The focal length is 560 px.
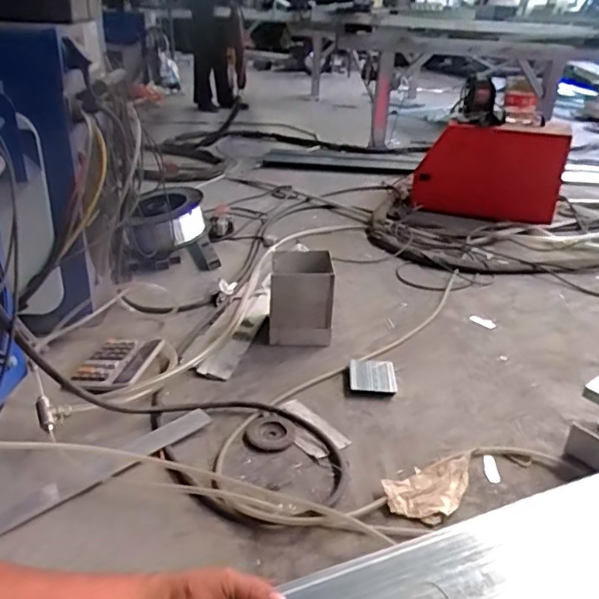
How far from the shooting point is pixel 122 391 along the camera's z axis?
3.738ft

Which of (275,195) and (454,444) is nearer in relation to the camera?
(454,444)

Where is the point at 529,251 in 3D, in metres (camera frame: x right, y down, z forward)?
(0.841, -0.177, 2.039)

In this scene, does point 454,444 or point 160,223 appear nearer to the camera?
point 454,444

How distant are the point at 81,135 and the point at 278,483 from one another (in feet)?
2.649

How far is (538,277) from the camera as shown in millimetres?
1808

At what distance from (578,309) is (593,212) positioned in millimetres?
1001

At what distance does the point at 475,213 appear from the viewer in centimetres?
234.5

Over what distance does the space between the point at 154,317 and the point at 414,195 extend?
4.386ft

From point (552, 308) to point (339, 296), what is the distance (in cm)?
62.4

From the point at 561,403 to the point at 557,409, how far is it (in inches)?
0.96

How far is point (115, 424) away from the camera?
1077 mm

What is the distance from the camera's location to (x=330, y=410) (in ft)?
3.803

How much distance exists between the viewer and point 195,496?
0.907 meters

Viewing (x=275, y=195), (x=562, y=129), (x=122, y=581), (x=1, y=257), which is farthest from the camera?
(x=275, y=195)

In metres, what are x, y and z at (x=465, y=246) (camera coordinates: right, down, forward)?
(0.598, -0.191, 2.005)

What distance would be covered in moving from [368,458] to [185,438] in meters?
0.346

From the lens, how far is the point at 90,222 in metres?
1.366

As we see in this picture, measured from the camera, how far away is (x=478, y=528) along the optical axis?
59.6 centimetres

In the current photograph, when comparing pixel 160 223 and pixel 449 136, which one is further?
pixel 449 136

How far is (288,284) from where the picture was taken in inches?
52.86

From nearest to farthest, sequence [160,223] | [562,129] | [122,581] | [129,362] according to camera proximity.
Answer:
[122,581] < [129,362] < [160,223] < [562,129]

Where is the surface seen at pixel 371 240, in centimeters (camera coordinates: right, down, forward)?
(26.9, -22.2, 208.7)
